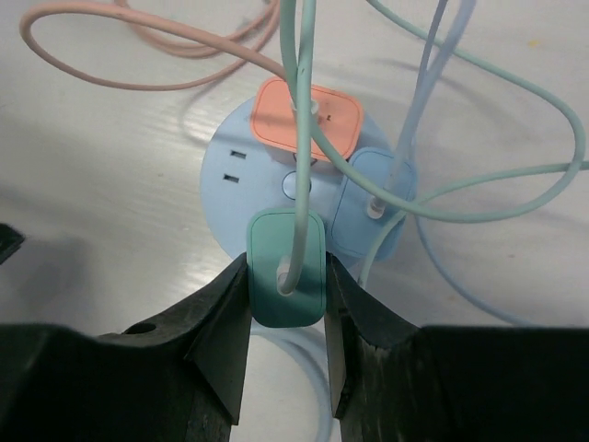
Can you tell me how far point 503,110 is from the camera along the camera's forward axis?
20.3 centimetres

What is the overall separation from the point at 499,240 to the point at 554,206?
1.42 inches

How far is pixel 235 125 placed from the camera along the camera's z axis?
18.8 centimetres

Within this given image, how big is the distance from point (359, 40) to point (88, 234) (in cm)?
19.9

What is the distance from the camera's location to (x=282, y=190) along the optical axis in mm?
183

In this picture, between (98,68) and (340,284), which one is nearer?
(340,284)

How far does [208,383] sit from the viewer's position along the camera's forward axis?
8.1 cm

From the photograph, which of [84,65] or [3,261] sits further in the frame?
[84,65]

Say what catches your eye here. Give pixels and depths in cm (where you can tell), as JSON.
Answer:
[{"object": "orange plug", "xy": [337, 116]}, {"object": "green plug", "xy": [291, 297], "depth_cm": 13.0}, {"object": "round pale blue power hub", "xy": [231, 184], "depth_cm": 18.8}, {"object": "blue plug", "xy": [373, 216], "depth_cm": 18.0}]

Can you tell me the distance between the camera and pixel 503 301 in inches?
8.11

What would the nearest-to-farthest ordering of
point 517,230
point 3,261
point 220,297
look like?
point 220,297 → point 3,261 → point 517,230

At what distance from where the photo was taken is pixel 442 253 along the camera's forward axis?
0.207m

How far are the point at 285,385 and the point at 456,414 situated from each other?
0.202 m

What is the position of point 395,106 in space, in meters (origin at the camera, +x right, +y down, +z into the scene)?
(0.053, -0.065, 0.206)

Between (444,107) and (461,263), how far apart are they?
90 mm

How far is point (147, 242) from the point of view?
0.218m

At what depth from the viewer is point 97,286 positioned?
0.220 metres

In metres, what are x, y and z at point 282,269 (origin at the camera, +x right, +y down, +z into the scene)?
(-0.007, 0.018, 0.128)
